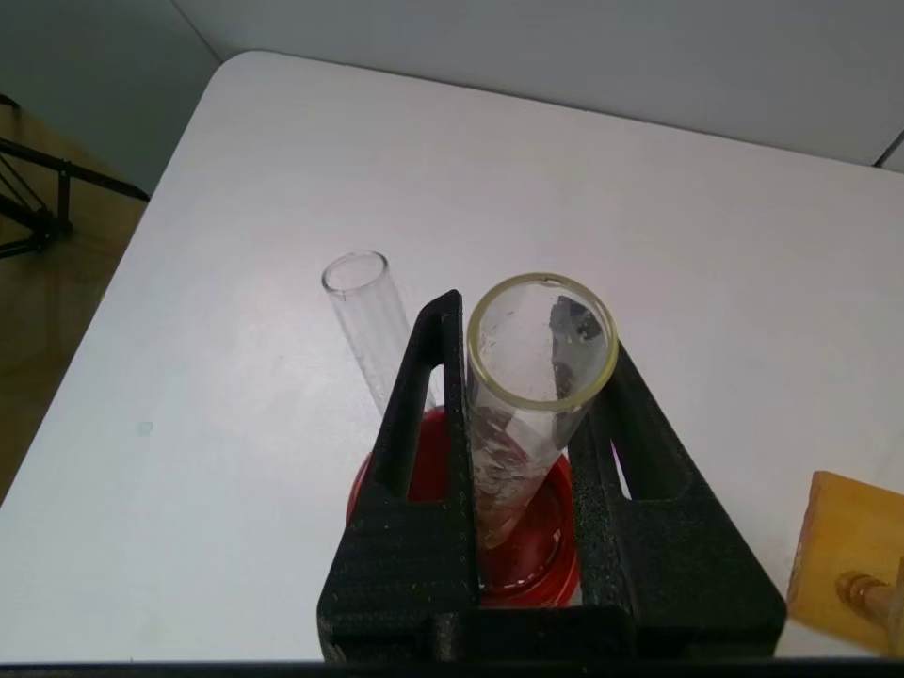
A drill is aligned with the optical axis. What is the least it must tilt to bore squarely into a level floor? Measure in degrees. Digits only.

19

